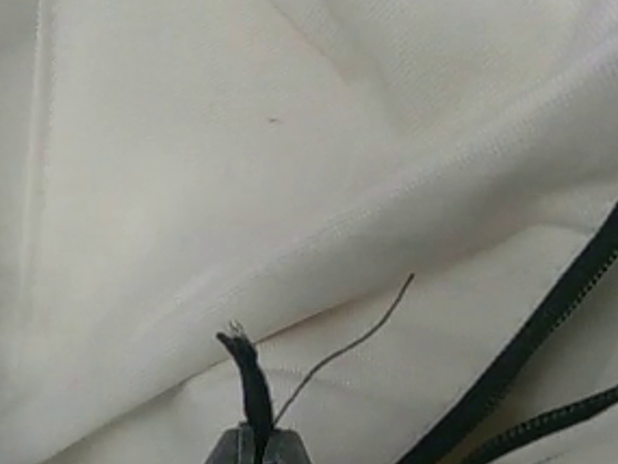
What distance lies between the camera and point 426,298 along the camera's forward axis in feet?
0.646

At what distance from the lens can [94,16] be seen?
0.225m

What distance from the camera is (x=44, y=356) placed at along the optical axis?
0.254 metres

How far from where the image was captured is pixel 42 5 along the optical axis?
225 mm

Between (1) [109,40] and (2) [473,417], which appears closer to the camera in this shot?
(2) [473,417]

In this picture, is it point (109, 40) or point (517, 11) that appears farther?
point (109, 40)

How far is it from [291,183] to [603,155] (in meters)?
0.074

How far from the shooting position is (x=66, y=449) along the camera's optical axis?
25.7 cm

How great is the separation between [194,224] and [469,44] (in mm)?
88

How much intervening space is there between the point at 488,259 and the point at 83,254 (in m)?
0.118

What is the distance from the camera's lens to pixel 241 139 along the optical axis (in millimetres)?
214

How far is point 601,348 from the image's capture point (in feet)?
0.665

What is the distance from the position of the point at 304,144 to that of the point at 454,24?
49 millimetres

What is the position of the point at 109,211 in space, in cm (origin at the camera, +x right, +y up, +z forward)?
(-5.5, 0.5, 23.7)

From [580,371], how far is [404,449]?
0.047 m

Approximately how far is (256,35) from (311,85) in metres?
0.018

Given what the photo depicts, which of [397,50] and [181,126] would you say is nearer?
[397,50]

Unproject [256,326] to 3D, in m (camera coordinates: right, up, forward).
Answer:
(-0.013, -0.023, 0.206)

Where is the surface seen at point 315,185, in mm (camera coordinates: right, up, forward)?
(1, 10, 201)

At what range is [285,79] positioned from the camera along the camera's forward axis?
0.205 metres

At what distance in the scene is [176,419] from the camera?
236 mm
